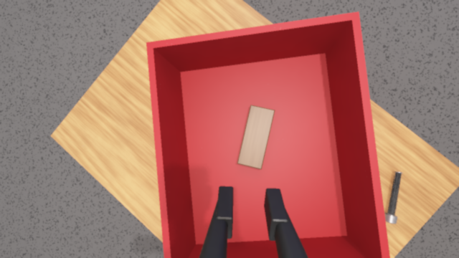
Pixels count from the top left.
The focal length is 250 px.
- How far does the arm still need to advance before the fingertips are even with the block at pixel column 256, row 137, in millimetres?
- 154 millimetres
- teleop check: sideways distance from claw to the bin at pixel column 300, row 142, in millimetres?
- right 69 millimetres
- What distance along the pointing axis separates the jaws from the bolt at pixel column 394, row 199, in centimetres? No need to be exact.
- 12 centimetres
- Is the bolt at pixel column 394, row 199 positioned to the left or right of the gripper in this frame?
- right
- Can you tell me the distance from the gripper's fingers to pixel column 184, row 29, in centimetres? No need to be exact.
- 25 centimetres
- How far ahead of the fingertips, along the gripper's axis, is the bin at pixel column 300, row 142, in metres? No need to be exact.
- 0.16 metres
